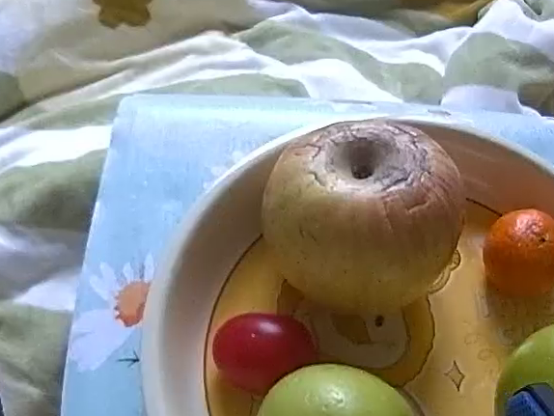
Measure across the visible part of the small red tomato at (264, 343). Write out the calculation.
Real size ≈ 3.3 cm
Opposite edges: (219, 373), (298, 322)
Size in the image = √((298 - 219)² + (373 - 322)²) = 94 px
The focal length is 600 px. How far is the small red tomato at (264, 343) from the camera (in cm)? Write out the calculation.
Depth = focal length · real size / size in the image = 600 · 3.3 / 94 = 21.1 cm
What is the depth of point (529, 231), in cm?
21.7
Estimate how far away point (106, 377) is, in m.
0.219
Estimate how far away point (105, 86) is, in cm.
56.8
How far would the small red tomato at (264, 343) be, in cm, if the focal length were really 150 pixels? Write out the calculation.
Depth = focal length · real size / size in the image = 150 · 3.3 / 94 = 5.3 cm
